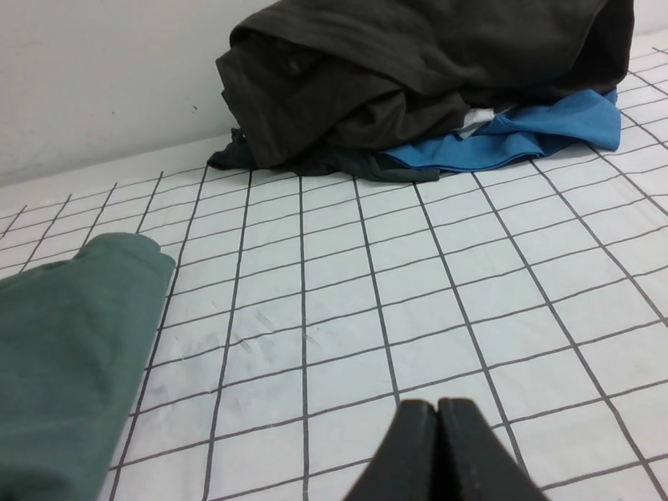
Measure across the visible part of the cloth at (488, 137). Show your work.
True span ≈ 19.5 cm
Endpoints: (385, 154), (620, 116)
Span in pixels = sqrt((620 - 385)^2 + (154 - 116)^2) = 238 px
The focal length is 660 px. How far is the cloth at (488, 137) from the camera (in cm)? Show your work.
Distance = focal length * true span / span in pixels = 660 * 19.5 / 238 = 54.1 cm
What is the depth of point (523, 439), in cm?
29.8
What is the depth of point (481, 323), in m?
0.371
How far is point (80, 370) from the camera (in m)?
0.371
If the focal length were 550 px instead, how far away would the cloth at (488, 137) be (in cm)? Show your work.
Distance = focal length * true span / span in pixels = 550 * 19.5 / 238 = 45.1 cm
